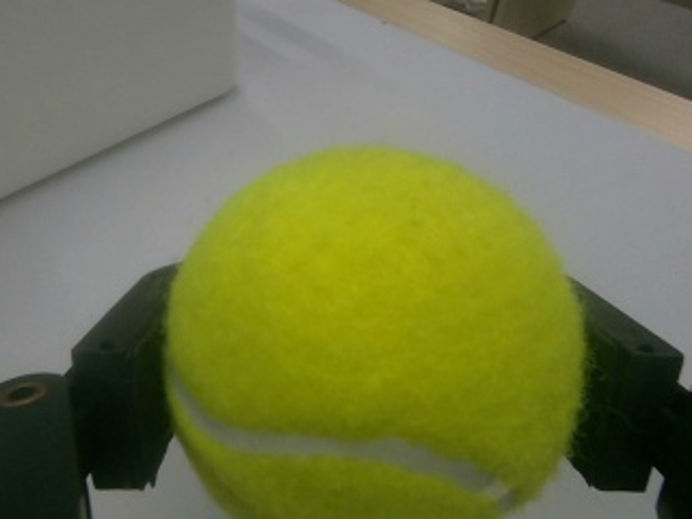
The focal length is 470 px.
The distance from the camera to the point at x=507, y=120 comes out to 0.254 meters.
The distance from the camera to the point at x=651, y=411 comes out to 0.072 meters.
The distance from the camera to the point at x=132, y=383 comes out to 0.062 meters.
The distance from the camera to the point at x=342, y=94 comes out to 0.260 meters.
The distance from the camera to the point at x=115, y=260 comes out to 0.176 meters.
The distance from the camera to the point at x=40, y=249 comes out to 0.176 meters.
